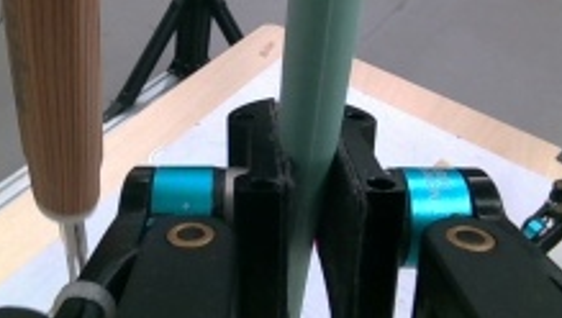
- Give the depth of point (270, 34) relative to the camera. Measure in cm. Round it. Spell it out.
- eighty-four centimetres
- Give the depth of the mint handle at (327, 55) relative to the camera. Measure in cm. Round it. Spell it out.
- eight centimetres
- Give the depth of point (147, 14) relative to the camera. Measure in cm. Round it. Spell it out.
- two hundred centimetres
- Give the depth of point (388, 96) relative to the camera. Measure in cm. Round it. Spell it out.
- seventy-six centimetres
